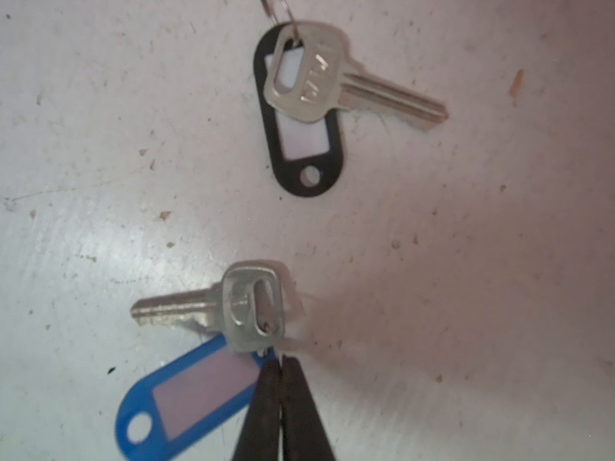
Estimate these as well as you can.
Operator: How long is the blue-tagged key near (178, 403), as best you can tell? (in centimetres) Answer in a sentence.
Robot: A ruler laid along the blue-tagged key near (178, 403) would read about 5.9 centimetres.
